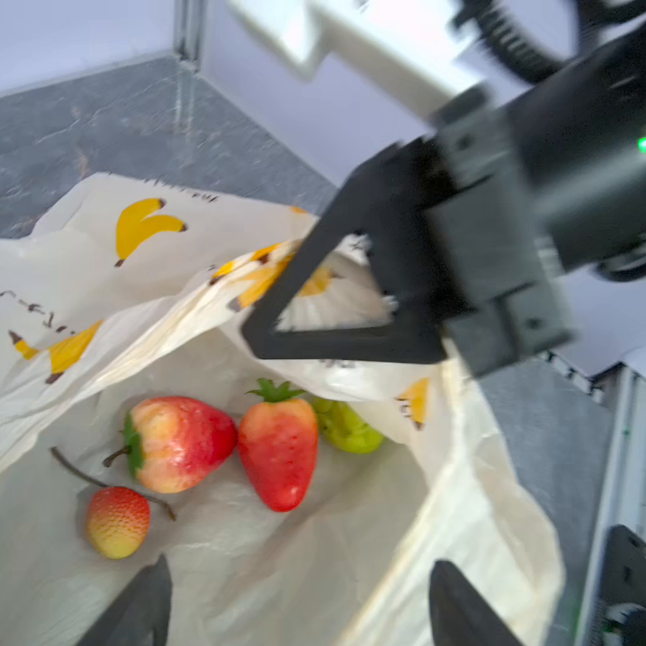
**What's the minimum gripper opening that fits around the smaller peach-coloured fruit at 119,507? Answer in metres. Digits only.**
0.035

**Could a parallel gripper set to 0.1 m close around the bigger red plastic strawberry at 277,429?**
Yes.

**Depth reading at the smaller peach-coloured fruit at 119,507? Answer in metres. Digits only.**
0.243

